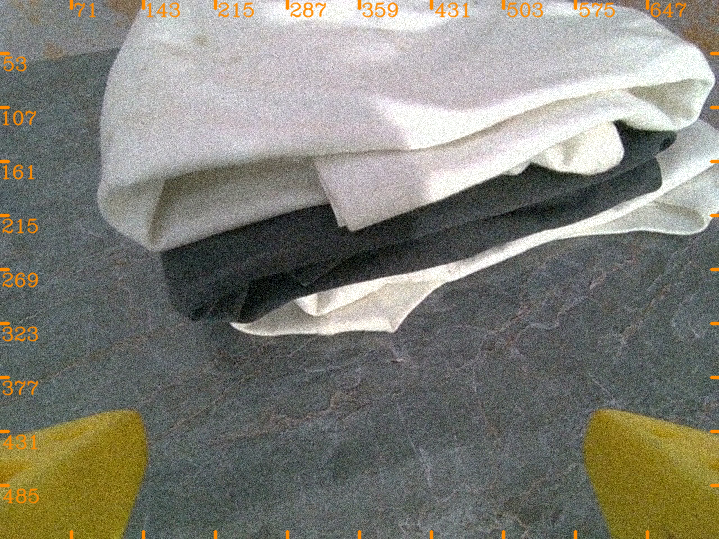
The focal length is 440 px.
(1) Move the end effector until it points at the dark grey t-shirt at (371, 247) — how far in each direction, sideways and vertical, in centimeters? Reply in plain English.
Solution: That's 0.2 cm right and 1.1 cm up.
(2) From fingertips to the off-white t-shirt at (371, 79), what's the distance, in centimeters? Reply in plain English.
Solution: I estimate 13.3 cm.
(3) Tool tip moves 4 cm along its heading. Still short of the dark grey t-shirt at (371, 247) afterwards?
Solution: yes
